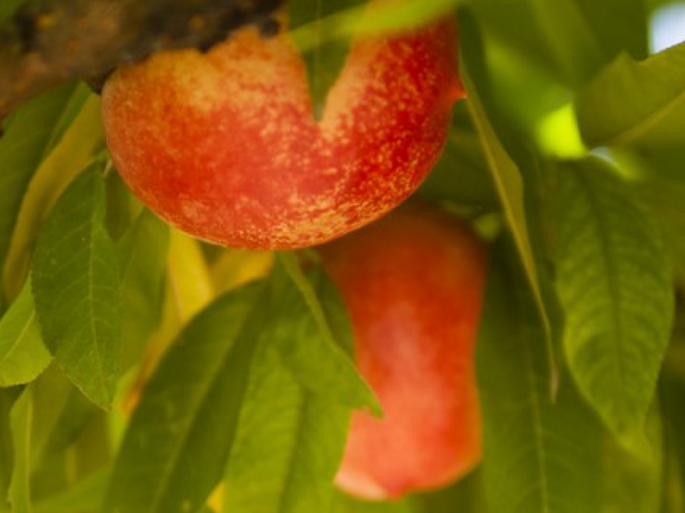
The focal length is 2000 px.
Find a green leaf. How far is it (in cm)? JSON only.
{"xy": [537, 474], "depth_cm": 46.5}
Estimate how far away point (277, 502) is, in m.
0.475
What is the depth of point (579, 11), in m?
0.506
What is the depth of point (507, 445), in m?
0.466
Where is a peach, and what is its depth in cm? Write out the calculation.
Pixel: (274, 140)
Edge pixels: (112, 156), (448, 115)
Size in the image = sqrt((448 - 112)**2 + (156 - 115)**2) = 338 px
Real size ~ 6.9 cm
Distance from the camera = focal length * real size / size in the image = 2000 * 6.9 / 338 = 40.8 cm
